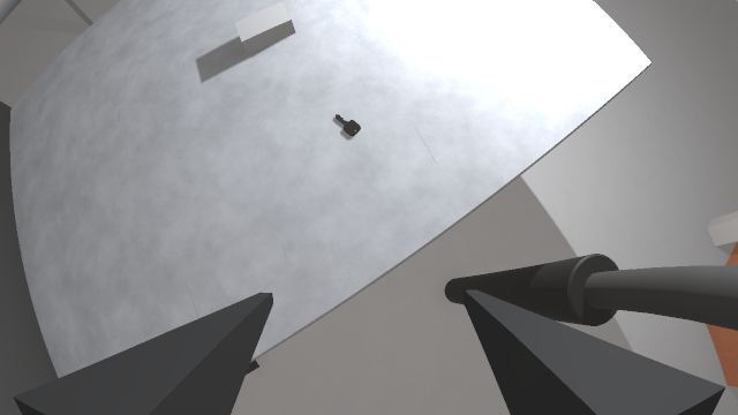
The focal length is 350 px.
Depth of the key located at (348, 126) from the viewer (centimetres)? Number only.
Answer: 42.5
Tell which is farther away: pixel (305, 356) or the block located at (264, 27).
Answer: pixel (305, 356)
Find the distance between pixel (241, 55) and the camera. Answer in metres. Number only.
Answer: 0.465
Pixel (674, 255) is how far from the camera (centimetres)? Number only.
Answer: 115.0
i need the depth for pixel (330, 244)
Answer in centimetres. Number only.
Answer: 39.4
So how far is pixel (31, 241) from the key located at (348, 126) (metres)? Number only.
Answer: 0.615
